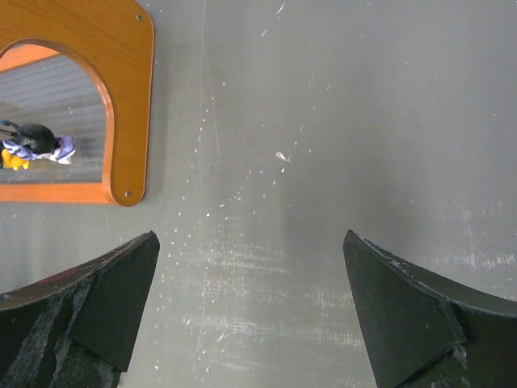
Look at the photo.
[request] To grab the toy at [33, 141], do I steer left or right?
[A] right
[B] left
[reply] [B] left
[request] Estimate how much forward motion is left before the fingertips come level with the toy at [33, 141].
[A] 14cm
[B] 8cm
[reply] [A] 14cm
